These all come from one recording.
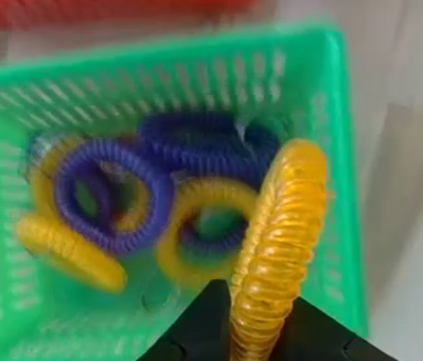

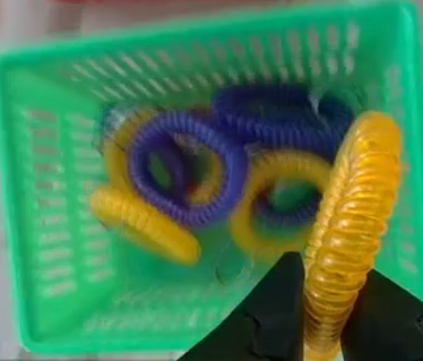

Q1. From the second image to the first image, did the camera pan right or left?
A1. right

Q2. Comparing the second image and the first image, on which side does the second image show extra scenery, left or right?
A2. left

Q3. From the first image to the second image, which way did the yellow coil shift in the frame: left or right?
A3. right

